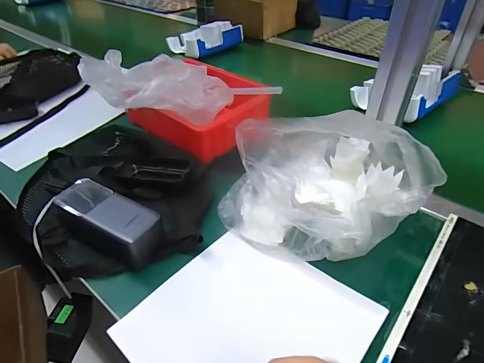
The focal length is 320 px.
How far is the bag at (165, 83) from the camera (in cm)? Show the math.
Edge pixels: (78, 67), (232, 100)
Real span ≈ 22.9 cm
Span in pixels = √((232 − 78)² + (100 − 67)²) = 157 px
Distance = focal length × real span / span in pixels = 320 × 22.9 / 157 = 46.7 cm
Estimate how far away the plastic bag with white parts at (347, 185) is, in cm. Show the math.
Edge pixels: (232, 186), (442, 185)
Real span ≈ 23.8 cm
Span in pixels = √((442 − 232)² + (186 − 185)²) = 210 px
Distance = focal length × real span / span in pixels = 320 × 23.8 / 210 = 36.3 cm
